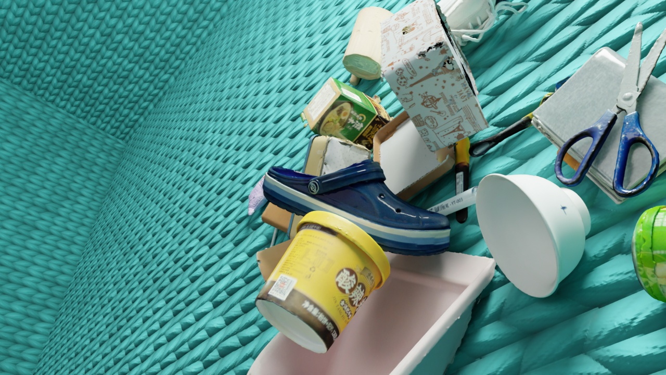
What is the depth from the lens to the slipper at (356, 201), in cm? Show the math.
Edge pixels: (270, 167), (450, 239)
Actual span across the view: about 23.6 cm
Span in the image = sqrt((450 - 270)^2 + (239 - 167)^2) = 194 px
Focal length: about 480 px
Depth = focal length * actual span / span in the image = 480 * 23.6 / 194 = 58.4 cm
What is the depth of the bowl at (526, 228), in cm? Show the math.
Edge pixels: (534, 175), (534, 297)
Actual span across the view: about 11.1 cm
Span in the image = 297 - 175 = 122 px
Depth = focal length * actual span / span in the image = 480 * 11.1 / 122 = 43.7 cm
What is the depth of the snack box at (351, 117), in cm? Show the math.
Edge pixels: (313, 96), (384, 125)
Actual span across the view: about 12.9 cm
Span in the image = sqrt((384 - 313)^2 + (125 - 96)^2) = 77 px
Depth = focal length * actual span / span in the image = 480 * 12.9 / 77 = 80.4 cm
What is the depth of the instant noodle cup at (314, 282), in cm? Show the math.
Edge pixels: (360, 228), (283, 335)
Actual span across the view: about 14.5 cm
Span in the image = sqrt((360 - 283)^2 + (335 - 228)^2) = 132 px
Depth = focal length * actual span / span in the image = 480 * 14.5 / 132 = 52.7 cm
